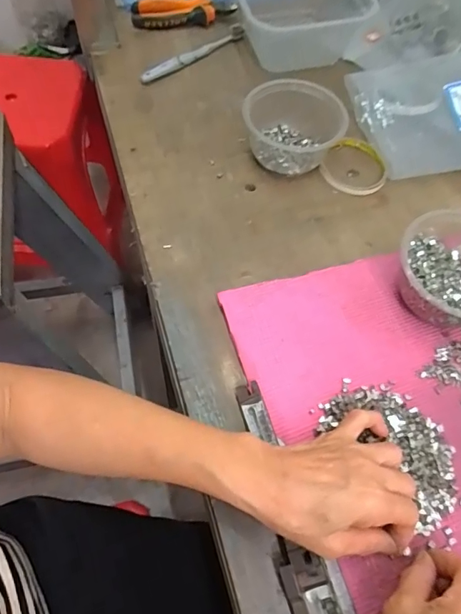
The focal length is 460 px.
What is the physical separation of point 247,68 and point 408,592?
0.619 m

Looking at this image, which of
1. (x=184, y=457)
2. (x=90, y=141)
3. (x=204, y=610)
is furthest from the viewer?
(x=90, y=141)

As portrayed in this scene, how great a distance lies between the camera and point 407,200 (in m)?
0.537

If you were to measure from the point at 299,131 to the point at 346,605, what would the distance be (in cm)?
49.3

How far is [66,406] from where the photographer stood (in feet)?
1.094

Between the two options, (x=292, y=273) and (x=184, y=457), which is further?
(x=292, y=273)

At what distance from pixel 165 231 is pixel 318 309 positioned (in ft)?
0.595

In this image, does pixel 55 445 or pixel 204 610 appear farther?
pixel 204 610

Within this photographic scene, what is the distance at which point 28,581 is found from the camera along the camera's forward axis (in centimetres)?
42.4

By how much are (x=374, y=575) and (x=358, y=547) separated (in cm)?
4.1

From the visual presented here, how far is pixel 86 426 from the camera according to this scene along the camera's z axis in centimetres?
32.9

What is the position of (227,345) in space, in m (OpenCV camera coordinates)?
(-0.003, 0.036, 0.434)

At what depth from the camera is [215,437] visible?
33.5 cm

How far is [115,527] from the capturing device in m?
0.553

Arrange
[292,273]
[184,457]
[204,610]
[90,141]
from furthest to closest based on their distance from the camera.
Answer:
[90,141] > [204,610] > [292,273] > [184,457]

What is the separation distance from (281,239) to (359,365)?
0.529ft

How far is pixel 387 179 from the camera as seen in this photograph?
0.540m

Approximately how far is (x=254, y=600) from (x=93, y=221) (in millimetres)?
966

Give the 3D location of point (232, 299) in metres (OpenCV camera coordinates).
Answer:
(0.002, -0.007, 0.446)

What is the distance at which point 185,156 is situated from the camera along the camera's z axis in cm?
54.9

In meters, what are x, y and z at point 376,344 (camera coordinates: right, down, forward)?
(0.138, 0.035, 0.436)

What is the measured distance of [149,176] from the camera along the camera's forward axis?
1.732 ft
